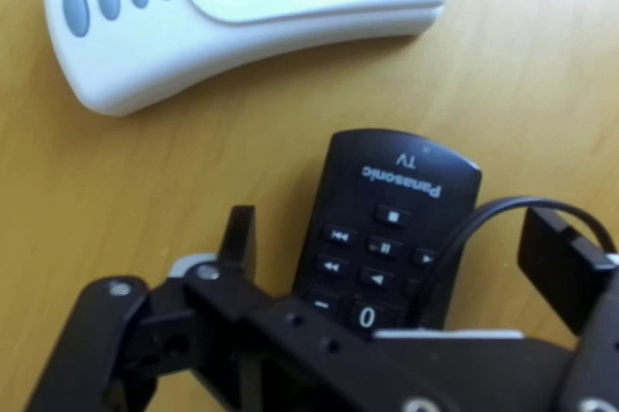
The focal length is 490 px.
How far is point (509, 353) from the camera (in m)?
0.09
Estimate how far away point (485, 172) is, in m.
0.18
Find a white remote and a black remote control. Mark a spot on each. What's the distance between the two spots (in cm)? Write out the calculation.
White remote: at (177, 3), depth ≈ 15.0 cm
Black remote control: at (398, 184), depth ≈ 15.6 cm
Offset in the image plane ≈ 8.8 cm
Depth offset = 15.6 − 15.0 = 0.6 cm
Total distance = √(offset in the image plane² + depth offset²) = √(8.8² + 0.6²) = 8.8 cm
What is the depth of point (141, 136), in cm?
18.2
